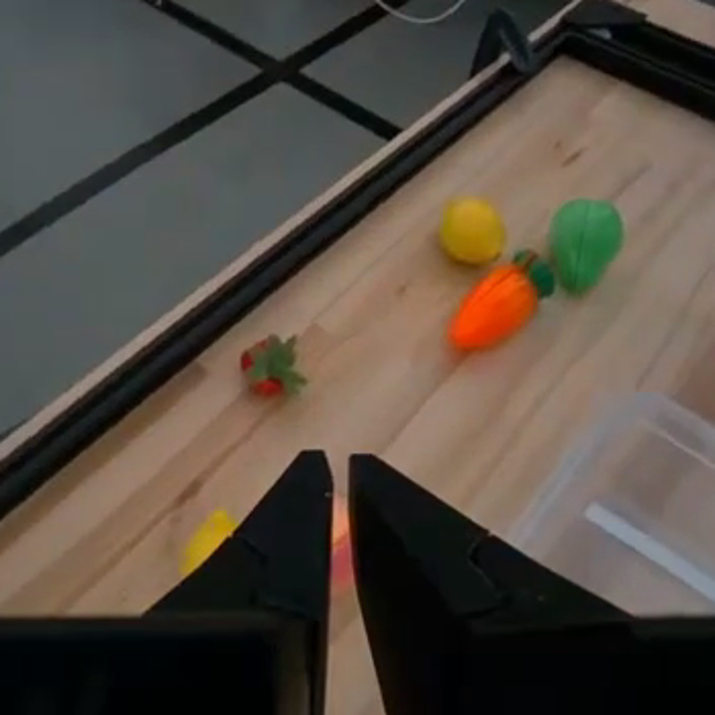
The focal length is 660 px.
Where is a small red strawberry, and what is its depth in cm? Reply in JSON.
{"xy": [272, 376], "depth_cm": 40.5}
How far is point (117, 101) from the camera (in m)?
1.890
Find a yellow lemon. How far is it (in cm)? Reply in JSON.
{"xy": [472, 233], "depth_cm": 46.2}
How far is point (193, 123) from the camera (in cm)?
184.3
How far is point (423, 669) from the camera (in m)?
0.070
